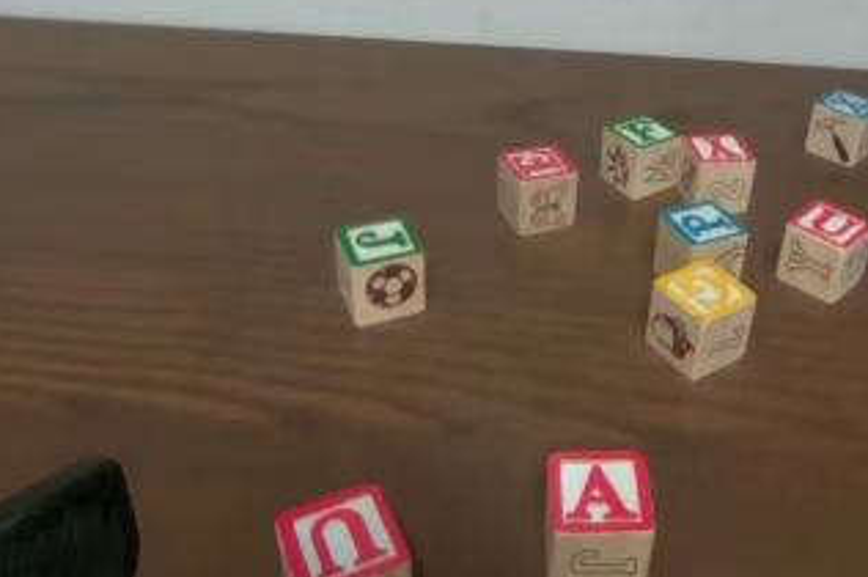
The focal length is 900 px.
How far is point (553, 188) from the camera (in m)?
0.418
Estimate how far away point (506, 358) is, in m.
0.354
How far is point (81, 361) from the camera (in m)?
0.339
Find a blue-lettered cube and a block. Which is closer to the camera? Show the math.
Blue-lettered cube: pixel (704, 234), depth ≈ 37.7 cm
Block: pixel (344, 548), depth ≈ 24.2 cm
Comparison: 24.2 < 37.7
Answer: block
